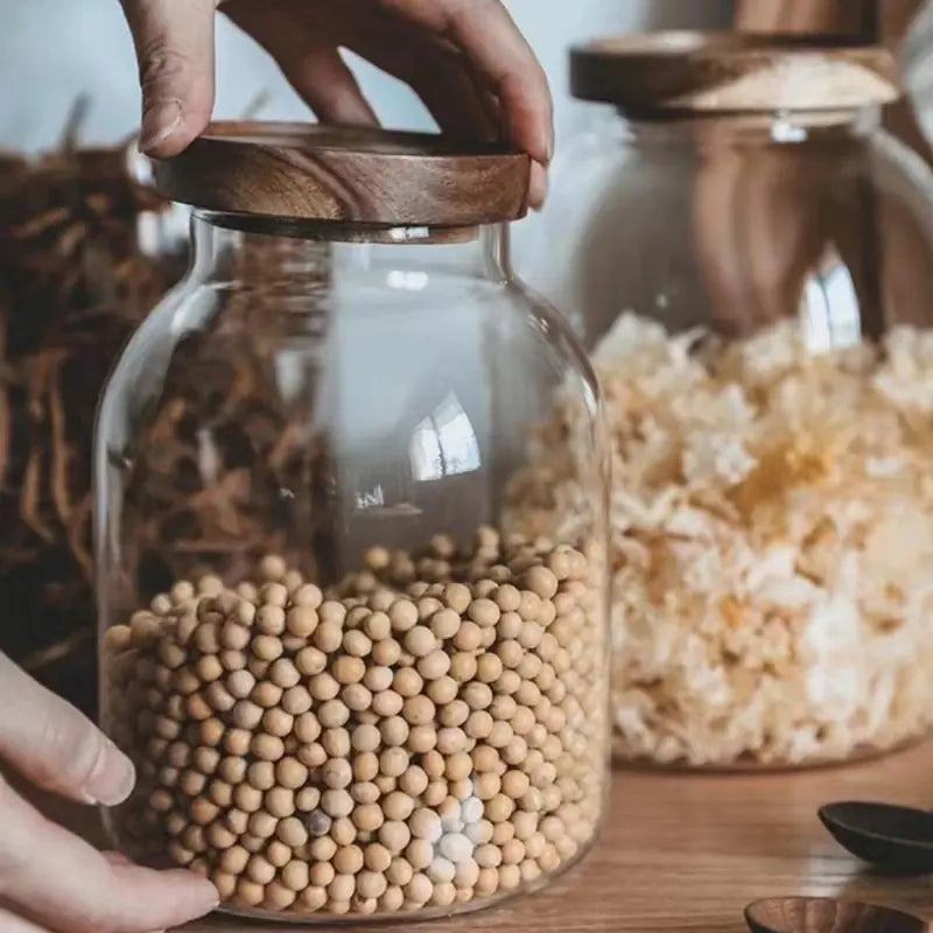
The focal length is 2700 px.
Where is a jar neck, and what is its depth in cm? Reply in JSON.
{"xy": [341, 251], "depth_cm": 71.3}
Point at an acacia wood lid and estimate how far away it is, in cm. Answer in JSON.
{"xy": [348, 177], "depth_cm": 64.9}
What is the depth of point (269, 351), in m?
0.784
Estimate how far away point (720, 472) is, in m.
0.768
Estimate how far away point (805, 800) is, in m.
0.778
